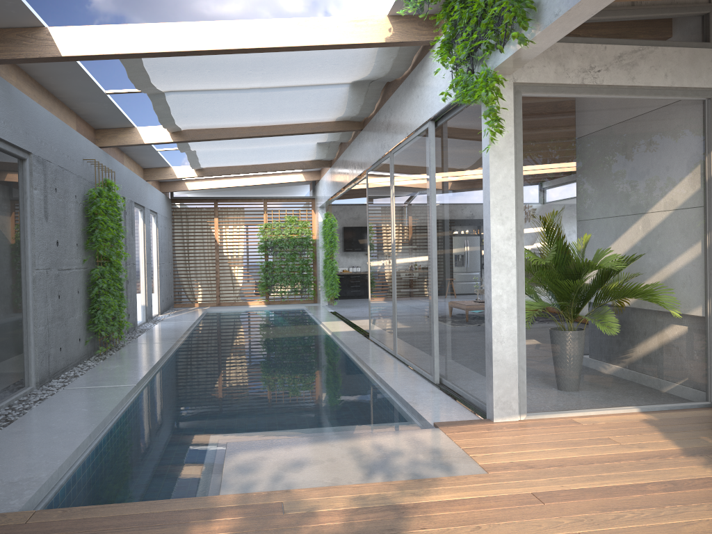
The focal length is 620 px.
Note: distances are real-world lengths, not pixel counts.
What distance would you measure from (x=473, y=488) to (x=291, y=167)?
11505 mm

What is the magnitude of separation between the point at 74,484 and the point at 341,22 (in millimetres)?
4512

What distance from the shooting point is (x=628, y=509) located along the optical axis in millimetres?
3143

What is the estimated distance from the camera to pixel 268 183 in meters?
16.5

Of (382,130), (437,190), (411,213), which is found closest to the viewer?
(437,190)

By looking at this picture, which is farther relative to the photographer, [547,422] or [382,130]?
[382,130]

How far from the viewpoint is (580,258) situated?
4981 millimetres

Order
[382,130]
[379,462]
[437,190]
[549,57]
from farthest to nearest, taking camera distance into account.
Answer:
[382,130] → [437,190] → [549,57] → [379,462]

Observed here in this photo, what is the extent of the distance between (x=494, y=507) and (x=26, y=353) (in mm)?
5200

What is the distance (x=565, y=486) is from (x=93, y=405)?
168 inches

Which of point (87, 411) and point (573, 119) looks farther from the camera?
point (87, 411)

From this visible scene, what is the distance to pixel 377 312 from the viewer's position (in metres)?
9.31

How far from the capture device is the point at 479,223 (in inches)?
208

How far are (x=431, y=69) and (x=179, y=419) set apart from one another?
163 inches

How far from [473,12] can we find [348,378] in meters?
4.15

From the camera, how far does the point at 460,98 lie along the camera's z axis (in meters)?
4.83

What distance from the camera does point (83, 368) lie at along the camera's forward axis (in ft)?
25.3

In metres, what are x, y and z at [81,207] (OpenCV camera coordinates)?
(-3.69, -0.80, 8.28)

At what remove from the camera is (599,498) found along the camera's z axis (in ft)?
10.8

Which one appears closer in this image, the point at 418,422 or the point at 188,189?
the point at 418,422

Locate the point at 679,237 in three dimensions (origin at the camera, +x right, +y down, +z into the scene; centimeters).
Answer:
(269, -25, 512)

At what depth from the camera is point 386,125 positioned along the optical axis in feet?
27.5

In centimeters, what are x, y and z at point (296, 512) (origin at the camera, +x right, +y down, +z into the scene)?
(-31, 127, 319)
